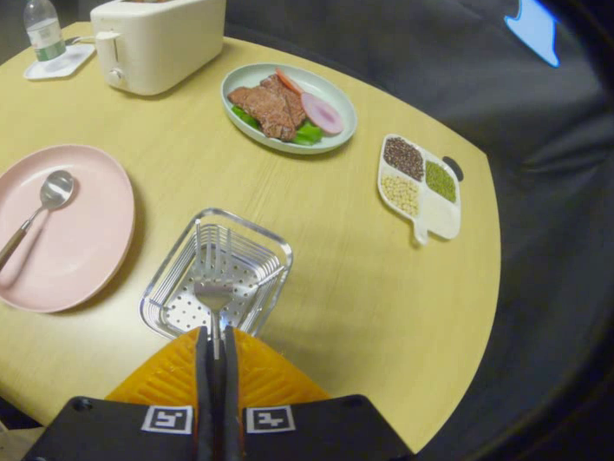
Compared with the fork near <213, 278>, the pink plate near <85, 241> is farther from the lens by 5.1 centimetres.
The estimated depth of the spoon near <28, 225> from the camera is 18.9 centimetres.
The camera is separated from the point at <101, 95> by 30.4 centimetres.
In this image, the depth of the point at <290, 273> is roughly 30.0 centimetres.
